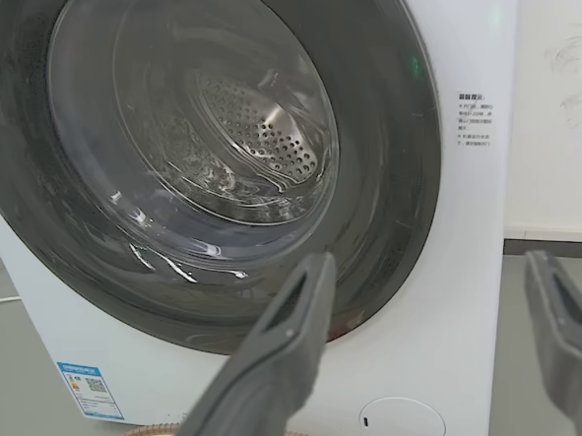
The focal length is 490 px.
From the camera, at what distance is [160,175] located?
0.626 m

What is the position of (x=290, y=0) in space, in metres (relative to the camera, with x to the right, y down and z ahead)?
(0.000, -0.167, 0.393)

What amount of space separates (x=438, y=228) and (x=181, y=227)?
312mm

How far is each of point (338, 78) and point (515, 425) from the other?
0.580 m

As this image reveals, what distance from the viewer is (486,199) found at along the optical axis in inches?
16.80

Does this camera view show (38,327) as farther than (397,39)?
Yes

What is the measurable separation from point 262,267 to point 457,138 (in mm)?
262

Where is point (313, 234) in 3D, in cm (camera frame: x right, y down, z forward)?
(2.2, 1.7, 50.6)

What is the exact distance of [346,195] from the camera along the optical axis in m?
0.458

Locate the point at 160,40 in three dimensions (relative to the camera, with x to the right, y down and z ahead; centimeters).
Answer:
(-12.3, -17.1, 52.5)

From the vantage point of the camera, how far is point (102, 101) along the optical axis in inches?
23.33

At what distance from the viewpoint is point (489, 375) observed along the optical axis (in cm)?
52.6

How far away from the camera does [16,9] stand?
504 millimetres

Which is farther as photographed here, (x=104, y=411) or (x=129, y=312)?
(x=104, y=411)

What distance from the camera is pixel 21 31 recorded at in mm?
519

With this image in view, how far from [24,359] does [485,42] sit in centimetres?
101.3

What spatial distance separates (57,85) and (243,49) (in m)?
0.202

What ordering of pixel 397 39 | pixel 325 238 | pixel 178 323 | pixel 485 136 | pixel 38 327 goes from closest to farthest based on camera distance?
1. pixel 397 39
2. pixel 485 136
3. pixel 325 238
4. pixel 178 323
5. pixel 38 327

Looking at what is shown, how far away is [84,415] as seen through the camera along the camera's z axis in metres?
0.821

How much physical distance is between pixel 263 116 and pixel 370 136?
15.3 centimetres

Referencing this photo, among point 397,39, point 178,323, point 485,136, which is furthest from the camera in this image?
point 178,323

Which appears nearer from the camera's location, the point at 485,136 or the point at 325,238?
the point at 485,136

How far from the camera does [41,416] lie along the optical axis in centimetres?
89.0
